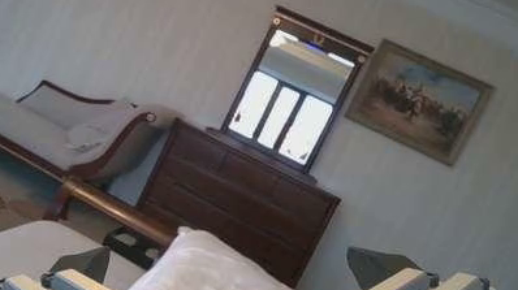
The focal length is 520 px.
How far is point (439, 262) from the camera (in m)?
3.503
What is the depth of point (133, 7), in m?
3.887
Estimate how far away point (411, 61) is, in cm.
354.6
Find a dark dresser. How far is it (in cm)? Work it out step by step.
Position in the image: (211, 184)
Endpoints: (158, 161), (318, 240)
Span in the image = √((318 - 158)² + (240 - 161)²) = 178 px
Real span ≈ 113.1 cm
Distance = focal length · real span / span in the image = 520 · 113.1 / 178 = 330.4 cm
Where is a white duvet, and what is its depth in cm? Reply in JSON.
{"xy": [202, 269], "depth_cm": 145.9}
